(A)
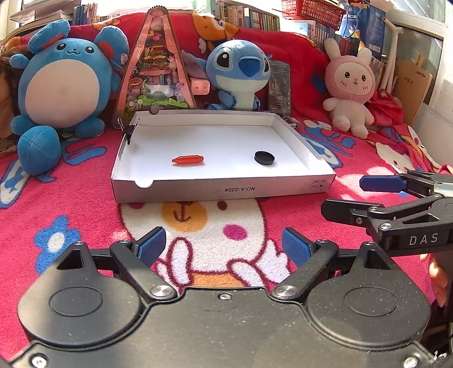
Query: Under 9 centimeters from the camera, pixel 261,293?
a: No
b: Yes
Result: b
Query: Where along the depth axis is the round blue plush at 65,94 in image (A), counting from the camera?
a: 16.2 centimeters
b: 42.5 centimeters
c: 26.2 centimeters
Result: c
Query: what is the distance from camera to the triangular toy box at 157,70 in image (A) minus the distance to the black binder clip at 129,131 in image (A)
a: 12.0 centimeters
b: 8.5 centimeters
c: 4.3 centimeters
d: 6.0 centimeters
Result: d
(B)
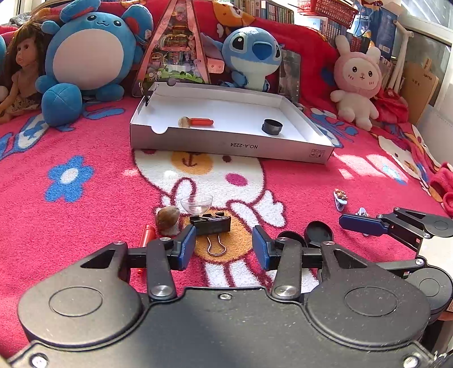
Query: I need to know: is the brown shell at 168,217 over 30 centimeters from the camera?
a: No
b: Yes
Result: a
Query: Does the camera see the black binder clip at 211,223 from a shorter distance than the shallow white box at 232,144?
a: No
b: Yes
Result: b
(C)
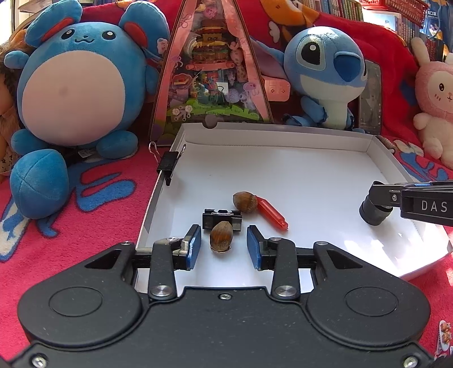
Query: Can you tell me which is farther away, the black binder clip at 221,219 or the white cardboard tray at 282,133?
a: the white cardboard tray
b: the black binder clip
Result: a
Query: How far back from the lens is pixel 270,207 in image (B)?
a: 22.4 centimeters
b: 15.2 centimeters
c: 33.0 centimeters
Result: a
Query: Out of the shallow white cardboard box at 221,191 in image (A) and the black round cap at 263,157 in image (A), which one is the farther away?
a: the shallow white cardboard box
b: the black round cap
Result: b
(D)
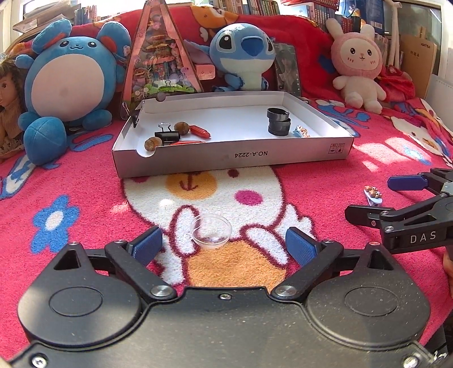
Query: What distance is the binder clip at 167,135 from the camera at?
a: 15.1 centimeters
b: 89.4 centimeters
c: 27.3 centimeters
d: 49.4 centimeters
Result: c
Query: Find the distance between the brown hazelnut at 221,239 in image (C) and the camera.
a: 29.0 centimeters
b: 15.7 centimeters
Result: b
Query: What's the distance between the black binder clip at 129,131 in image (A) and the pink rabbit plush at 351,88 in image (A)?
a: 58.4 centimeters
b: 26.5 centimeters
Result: a
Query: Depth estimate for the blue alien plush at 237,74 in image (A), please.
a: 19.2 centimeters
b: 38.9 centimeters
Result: b
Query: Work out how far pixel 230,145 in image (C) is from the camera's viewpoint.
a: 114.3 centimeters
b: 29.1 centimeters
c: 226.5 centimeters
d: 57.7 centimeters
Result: b
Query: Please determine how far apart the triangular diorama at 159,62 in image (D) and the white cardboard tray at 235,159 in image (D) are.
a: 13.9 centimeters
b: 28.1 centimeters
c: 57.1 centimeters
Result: b
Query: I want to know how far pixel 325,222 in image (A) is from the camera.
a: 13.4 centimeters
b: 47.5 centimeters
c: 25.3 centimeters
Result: c
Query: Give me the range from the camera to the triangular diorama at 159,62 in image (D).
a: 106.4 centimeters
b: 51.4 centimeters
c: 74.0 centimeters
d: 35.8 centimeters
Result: d
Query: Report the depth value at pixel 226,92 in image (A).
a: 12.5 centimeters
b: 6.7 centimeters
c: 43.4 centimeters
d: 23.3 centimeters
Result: c
